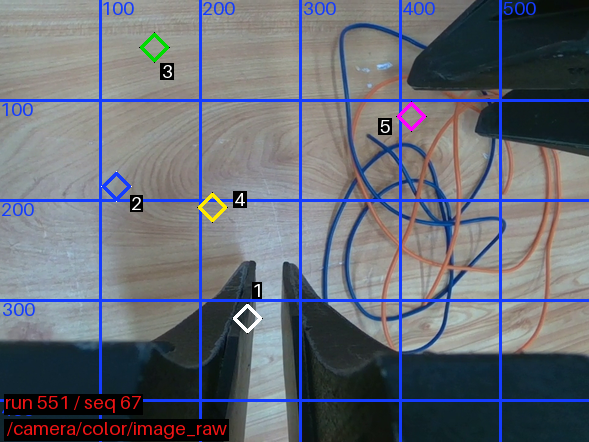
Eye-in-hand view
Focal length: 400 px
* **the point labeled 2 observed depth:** 15.6 cm
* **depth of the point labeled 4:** 17.1 cm
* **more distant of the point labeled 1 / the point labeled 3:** the point labeled 3
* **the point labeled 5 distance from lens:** 20.9 cm
